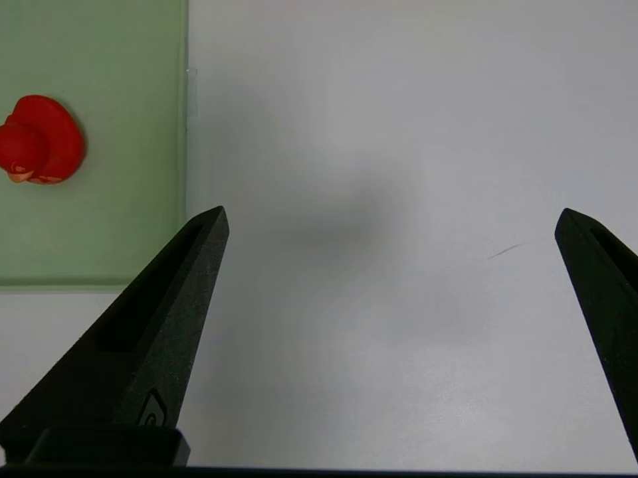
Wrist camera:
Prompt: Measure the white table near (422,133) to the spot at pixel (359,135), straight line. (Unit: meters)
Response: Approximately 0.040 m

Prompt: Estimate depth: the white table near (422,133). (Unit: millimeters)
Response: Approximately 272 mm

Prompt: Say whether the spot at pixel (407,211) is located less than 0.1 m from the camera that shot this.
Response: No

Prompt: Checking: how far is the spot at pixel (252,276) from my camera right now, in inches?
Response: Approximately 10.7 in

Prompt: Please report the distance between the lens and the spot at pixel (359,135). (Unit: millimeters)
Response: Approximately 275 mm

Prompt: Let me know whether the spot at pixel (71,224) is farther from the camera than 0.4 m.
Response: No

